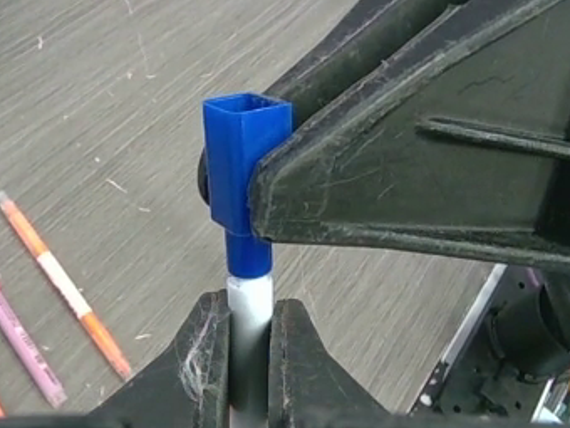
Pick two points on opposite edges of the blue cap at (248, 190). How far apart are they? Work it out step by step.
True size ≈ 3.3 cm
Edges: (248, 94), (248, 277)
Size in the image = 277 - 94 = 183 px
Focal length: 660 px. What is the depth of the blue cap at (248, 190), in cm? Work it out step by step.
Depth = focal length · true size / size in the image = 660 · 3.3 / 183 = 11.9 cm
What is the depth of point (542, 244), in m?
0.140
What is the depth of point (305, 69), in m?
0.131
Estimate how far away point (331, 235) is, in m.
0.119
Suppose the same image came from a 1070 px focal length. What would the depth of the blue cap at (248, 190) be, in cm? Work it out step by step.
Depth = focal length · true size / size in the image = 1070 · 3.3 / 183 = 19.3 cm
